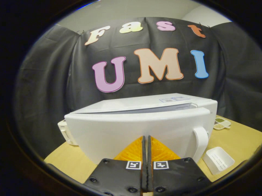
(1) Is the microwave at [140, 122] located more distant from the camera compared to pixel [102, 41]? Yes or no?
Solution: no
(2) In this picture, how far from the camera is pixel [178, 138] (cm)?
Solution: 13.2
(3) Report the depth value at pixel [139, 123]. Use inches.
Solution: 5.5
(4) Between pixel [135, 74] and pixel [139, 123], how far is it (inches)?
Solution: 22.6
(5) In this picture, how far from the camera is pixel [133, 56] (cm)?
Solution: 63.8
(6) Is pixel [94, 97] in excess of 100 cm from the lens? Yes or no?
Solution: no
